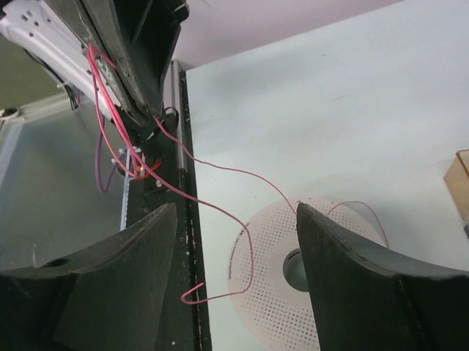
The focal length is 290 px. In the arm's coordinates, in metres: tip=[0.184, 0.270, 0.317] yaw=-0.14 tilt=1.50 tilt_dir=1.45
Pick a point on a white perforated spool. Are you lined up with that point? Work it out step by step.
White perforated spool: at (275, 311)
Where the gripper would land if lowered straight down: (280, 303)
Offset right in the picture ≈ -0.006 m
Offset up in the picture ≈ -0.009 m
Picture right, in the arm's axes = (cos(yaw), sin(yaw)) = (cos(-0.14), sin(-0.14)) = (0.990, -0.140)
Picture up, in the arm's axes = (-sin(yaw), cos(yaw)) = (0.140, 0.990)
Move = offset right × picture right + offset up × picture up = -0.006 × (0.990, -0.140) + (-0.009) × (0.140, 0.990) = (-0.007, -0.008) m
Goal = tip + move = (0.184, 0.270) + (-0.007, -0.008) = (0.177, 0.262) m
Length of the move = √((-0.007)² + (-0.008)²) = 0.011 m
Lined up (within 0.02 m)? 0.011 < 0.02, so yes
